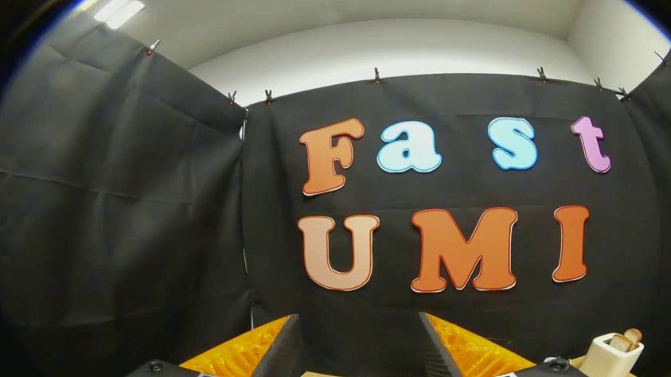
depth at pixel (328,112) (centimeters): 111
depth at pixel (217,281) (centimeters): 87
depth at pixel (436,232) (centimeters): 77
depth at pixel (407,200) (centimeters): 85
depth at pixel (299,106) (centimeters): 119
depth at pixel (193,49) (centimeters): 187
